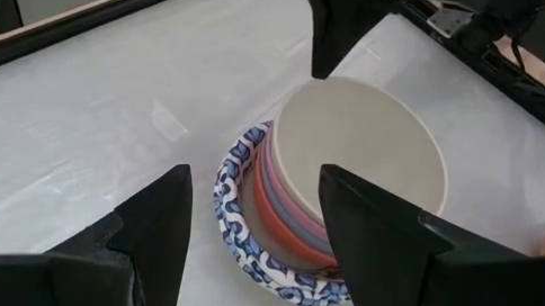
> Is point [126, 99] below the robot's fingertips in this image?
No.
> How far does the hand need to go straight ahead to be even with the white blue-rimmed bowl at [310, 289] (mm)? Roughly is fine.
100 mm.
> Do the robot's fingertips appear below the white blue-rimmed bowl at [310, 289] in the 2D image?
No.
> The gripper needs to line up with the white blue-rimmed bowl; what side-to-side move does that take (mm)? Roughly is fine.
51 mm right.
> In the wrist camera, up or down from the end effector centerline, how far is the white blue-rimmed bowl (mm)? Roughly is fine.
142 mm down.
